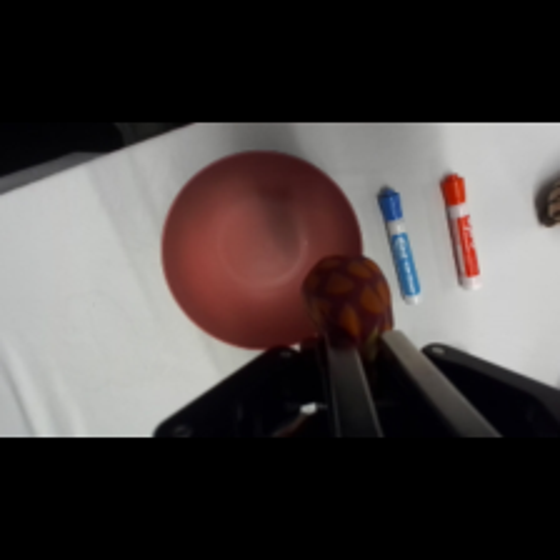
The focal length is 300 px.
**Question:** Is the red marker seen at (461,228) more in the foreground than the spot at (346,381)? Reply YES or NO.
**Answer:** NO

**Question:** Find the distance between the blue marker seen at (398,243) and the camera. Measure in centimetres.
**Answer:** About 30 cm.

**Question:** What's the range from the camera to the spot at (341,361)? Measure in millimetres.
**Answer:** It's roughly 98 mm from the lens.

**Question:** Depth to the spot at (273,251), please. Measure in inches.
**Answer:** About 13 in from the camera.

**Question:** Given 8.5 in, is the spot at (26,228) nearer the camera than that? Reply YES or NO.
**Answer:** NO

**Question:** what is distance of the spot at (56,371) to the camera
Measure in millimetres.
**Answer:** 347 mm from the camera.

